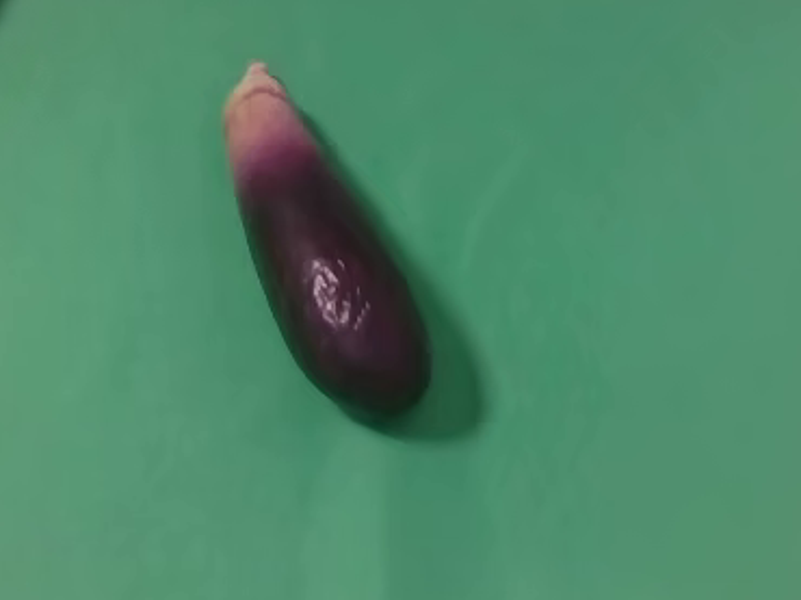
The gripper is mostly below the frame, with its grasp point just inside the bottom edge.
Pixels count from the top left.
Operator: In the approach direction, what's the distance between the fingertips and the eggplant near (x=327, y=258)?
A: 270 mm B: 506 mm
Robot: A
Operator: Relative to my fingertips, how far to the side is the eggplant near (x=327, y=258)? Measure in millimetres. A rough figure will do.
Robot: 6 mm left.
